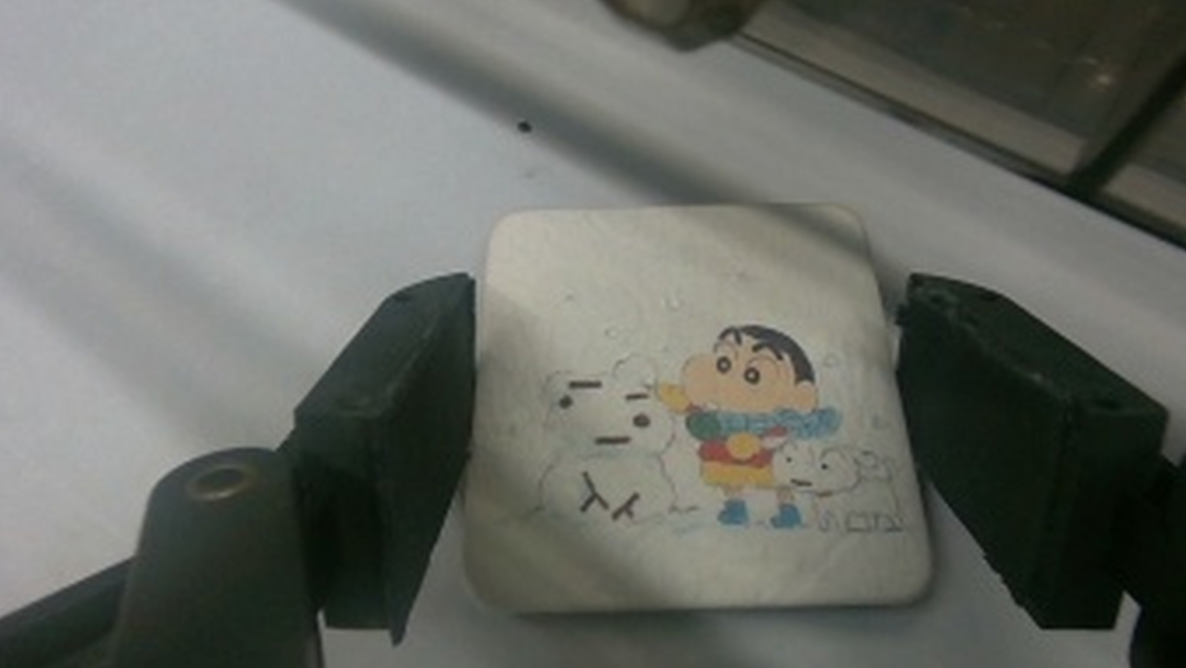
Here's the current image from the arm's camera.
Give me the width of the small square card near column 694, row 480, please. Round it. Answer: Looks like 2 in.
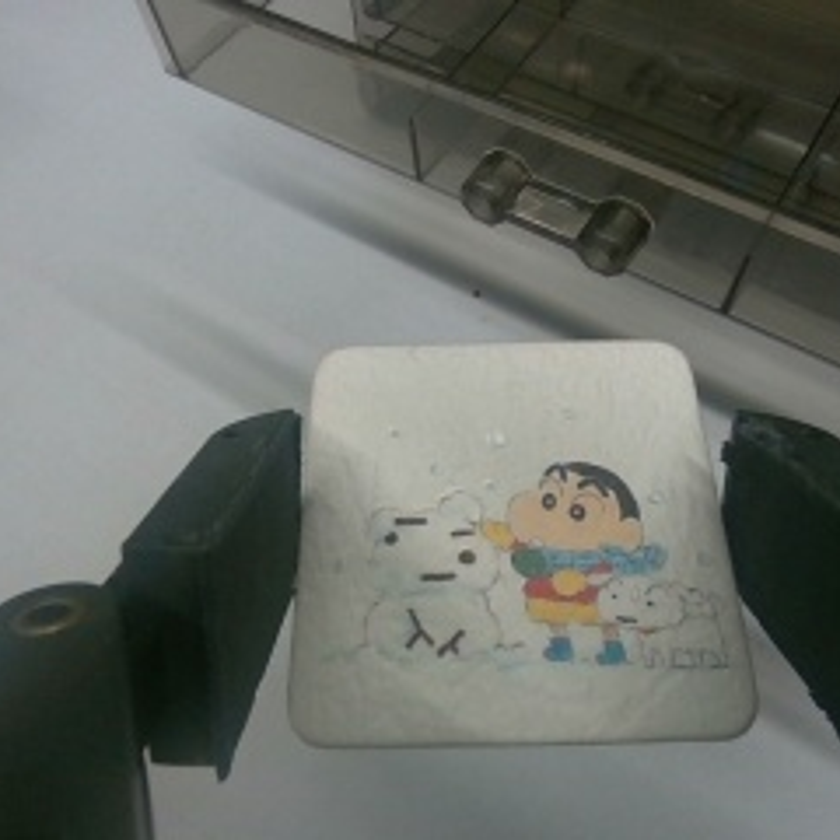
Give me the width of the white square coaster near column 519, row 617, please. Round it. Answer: Looks like 2 in.
